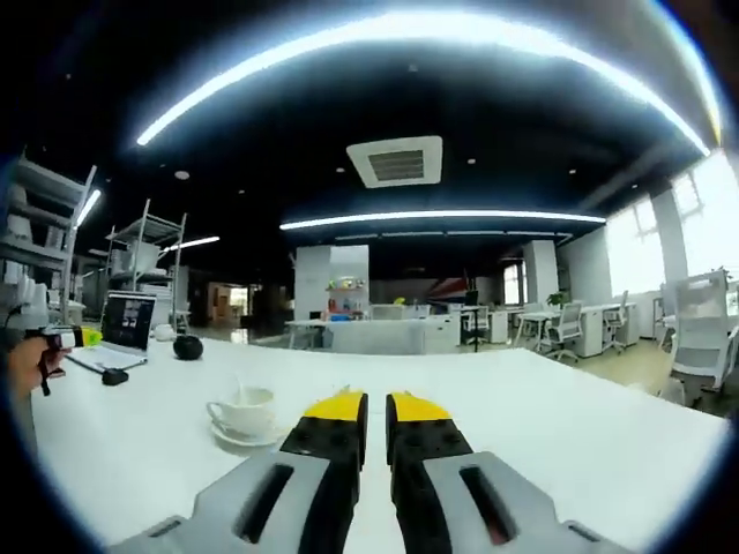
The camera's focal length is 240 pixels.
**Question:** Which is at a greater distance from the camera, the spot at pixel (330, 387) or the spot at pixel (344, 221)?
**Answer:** the spot at pixel (344, 221)

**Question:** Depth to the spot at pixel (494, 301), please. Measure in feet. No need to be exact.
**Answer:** 17 feet

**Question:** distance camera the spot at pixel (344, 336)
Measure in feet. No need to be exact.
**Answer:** 4 feet

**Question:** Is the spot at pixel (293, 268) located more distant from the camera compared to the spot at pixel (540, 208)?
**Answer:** yes

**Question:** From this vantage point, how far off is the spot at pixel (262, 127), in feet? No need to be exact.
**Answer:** 6 feet

